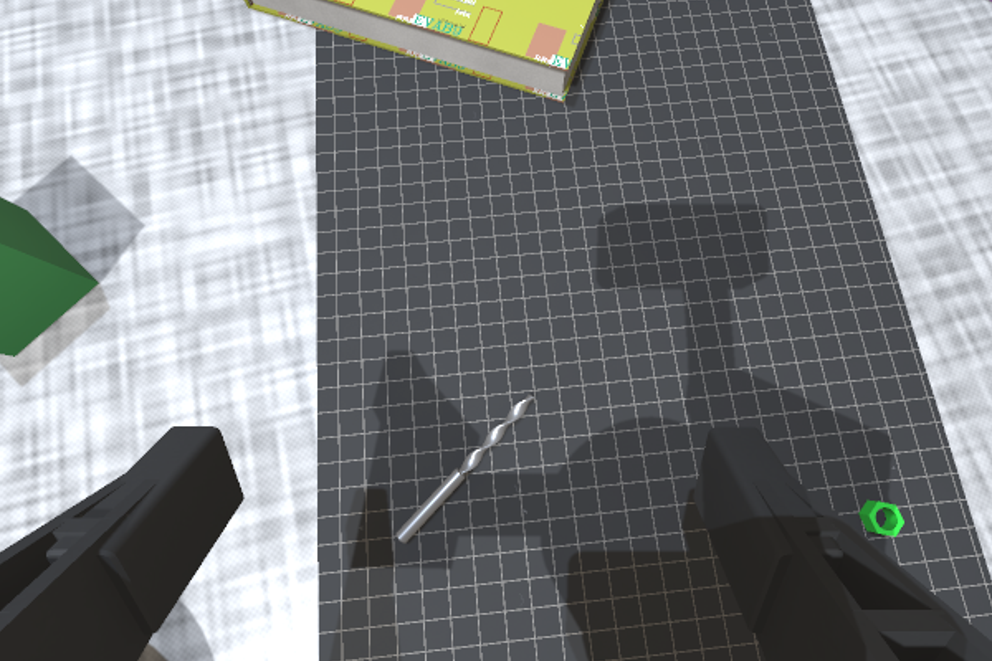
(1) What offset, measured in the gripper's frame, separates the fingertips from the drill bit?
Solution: left by 9mm / down by 45mm / forward by 43mm
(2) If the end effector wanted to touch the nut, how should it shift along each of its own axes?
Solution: right by 130mm / down by 55mm / forward by 36mm
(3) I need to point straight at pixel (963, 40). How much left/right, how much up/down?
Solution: right by 199mm / up by 84mm
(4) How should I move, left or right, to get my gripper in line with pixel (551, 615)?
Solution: right
